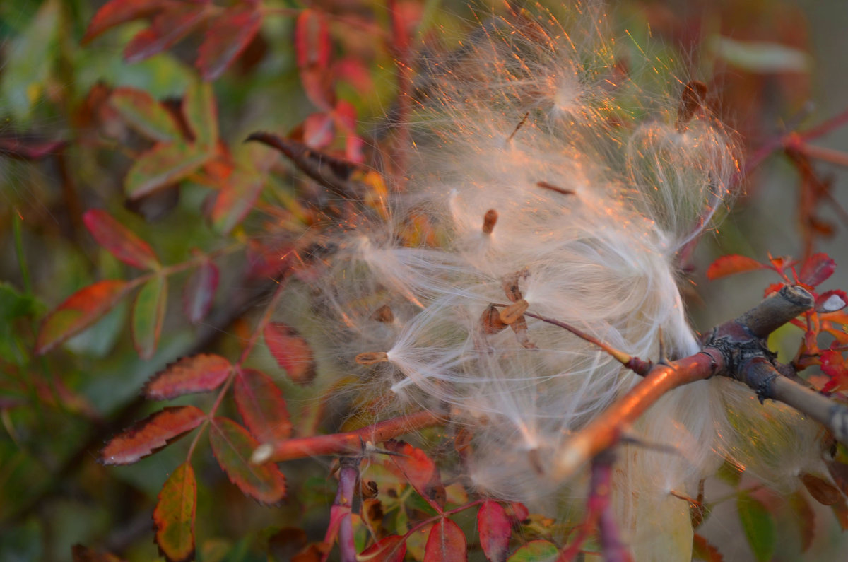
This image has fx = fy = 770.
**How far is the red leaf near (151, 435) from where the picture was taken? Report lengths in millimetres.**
122mm

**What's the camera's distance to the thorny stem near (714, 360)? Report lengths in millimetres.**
109mm

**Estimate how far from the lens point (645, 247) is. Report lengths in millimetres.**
128mm

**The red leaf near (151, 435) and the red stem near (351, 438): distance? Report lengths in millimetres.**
35mm

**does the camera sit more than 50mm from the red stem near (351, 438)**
yes

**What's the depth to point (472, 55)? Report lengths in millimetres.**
148mm

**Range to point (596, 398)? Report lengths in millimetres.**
121mm

